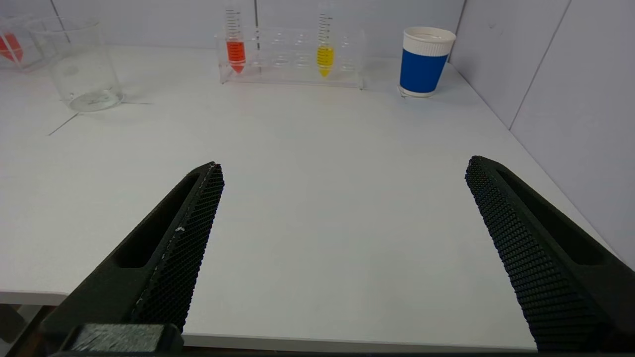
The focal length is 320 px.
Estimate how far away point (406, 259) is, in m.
0.264
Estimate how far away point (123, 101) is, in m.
0.466
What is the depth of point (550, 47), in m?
0.373
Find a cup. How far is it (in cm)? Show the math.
Pixel: (428, 41)
Endpoints: (424, 96), (430, 27)
Size in pixels = sqrt((430 - 424)^2 + (96 - 27)^2) = 69 px
Real size: about 10.7 cm
Distance from the camera = focal length * real size / size in pixels = 320 * 10.7 / 69 = 49.6 cm
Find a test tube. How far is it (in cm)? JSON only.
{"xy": [232, 33], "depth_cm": 53.6}
